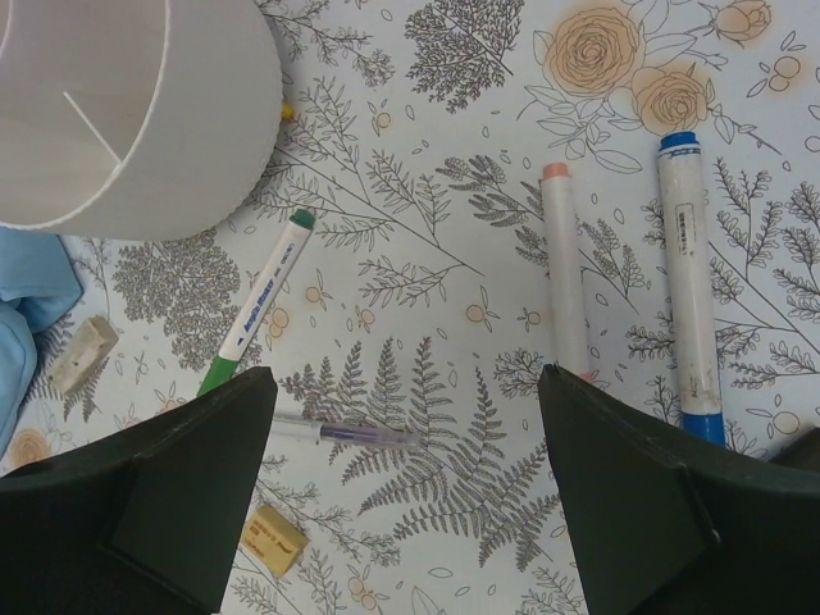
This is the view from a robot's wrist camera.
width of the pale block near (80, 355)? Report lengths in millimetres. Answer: 22 mm
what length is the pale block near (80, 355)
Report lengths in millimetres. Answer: 56 mm
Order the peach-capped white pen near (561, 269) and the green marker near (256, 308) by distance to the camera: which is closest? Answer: the peach-capped white pen
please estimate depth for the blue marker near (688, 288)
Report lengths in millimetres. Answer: 198 mm
